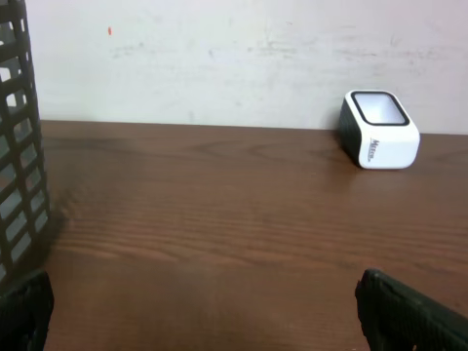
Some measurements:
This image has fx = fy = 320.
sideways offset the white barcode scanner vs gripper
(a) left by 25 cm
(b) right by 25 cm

(b) right by 25 cm

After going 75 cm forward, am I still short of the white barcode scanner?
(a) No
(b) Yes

(a) No

